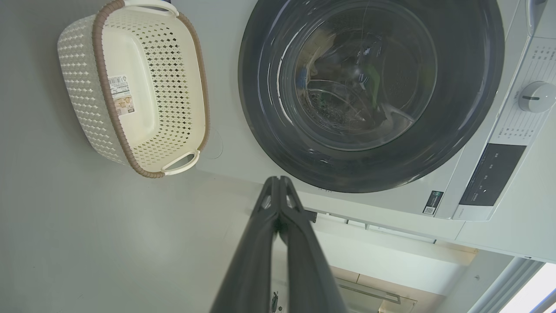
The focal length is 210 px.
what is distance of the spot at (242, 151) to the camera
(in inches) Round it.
22 in.

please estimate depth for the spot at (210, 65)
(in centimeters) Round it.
49 cm.

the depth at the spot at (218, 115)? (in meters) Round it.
0.53 m.

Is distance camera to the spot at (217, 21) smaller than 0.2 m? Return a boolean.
False

